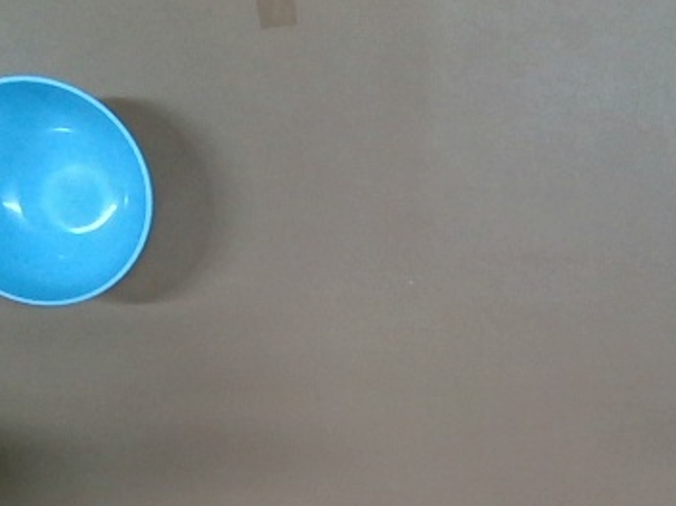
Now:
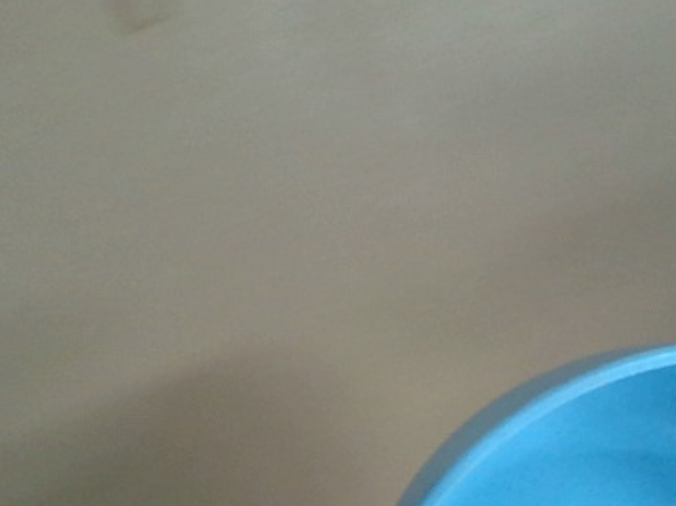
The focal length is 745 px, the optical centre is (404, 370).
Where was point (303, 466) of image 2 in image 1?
[285, 365]
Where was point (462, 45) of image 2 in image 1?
[499, 98]
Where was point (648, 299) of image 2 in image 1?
[600, 343]
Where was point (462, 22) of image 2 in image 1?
[504, 81]
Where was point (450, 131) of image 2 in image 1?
[472, 157]
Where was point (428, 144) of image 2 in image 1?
[451, 161]
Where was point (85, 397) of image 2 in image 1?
[154, 254]
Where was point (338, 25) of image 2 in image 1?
[410, 58]
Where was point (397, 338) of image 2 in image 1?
[385, 296]
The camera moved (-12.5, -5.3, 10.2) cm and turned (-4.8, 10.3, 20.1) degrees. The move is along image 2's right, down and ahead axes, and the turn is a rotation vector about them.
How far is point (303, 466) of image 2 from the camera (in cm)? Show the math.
Same point in image 1: (285, 365)
Lens distortion: small
Corrected for the turn = (285, 365) rotated by (4.8, -10.3, -20.1) degrees = (139, 369)
Disparity in x = 139 - 303 = -164 px
Pixels from centre = 139 - 404 = -265 px
Depth = (focal length * move right - pixels from centre * move ahead) / disparity = (745 * (-12.5) - (-265) * 10.2) / (-164) = (-9312.5 - (-2703)) / (-164) = -6609.5 / (-164) = 40.3 cm
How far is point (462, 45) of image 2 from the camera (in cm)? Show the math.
Same point in image 1: (499, 98)
Lens distortion: small
Corrected for the turn = (499, 98) rotated by (4.8, -10.3, -20.1) degrees = (254, 31)
Disparity in x = 254 - 462 = -208 px
Pixels from centre = 254 - 404 = -150 px
Depth = (focal length * move right - pixels from centre * move ahead) / disparity = (745 * (-12.5) - (-150) * 10.2) / (-208) = (-9312.5 - (-1530)) / (-208) = -7782.5 / (-208) = 37.4 cm
